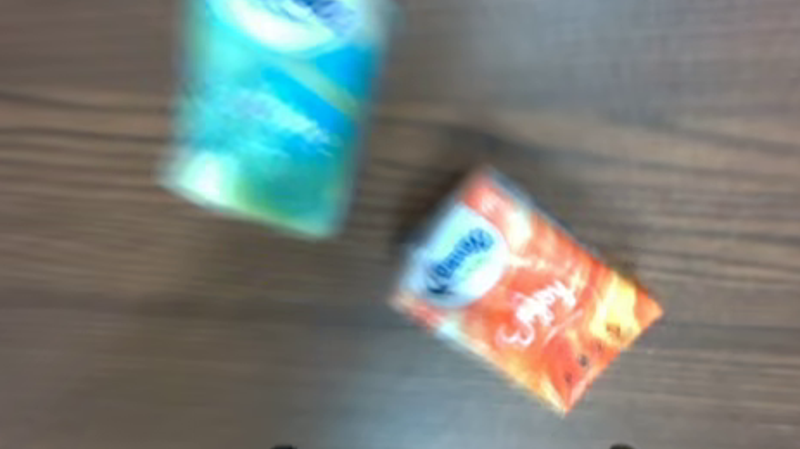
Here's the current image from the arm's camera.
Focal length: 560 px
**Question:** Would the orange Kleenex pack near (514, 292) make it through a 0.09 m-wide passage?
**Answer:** Yes

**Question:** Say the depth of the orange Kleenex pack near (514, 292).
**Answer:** 0.175 m

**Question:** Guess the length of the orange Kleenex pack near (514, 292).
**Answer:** 0.074 m

